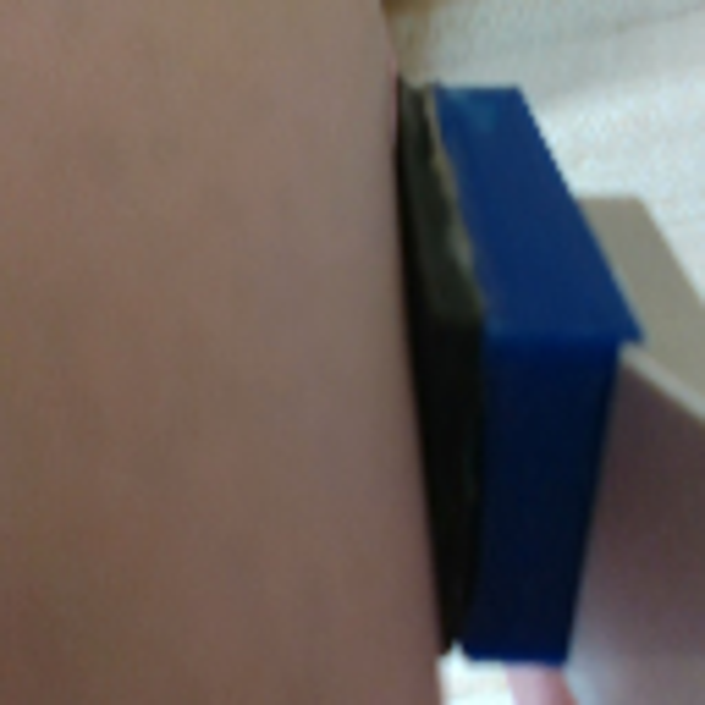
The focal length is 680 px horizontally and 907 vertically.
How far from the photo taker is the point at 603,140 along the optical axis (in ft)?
0.411

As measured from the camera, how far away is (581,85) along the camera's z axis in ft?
0.400

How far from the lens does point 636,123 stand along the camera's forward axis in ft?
0.406

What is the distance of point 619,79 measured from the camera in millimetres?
121

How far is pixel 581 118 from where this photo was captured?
12.4 centimetres

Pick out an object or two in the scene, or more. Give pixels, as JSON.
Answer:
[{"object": "pink wall", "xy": [195, 360]}]

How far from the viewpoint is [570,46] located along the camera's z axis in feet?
0.393

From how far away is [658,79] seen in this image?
121 mm

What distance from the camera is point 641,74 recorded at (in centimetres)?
12.1
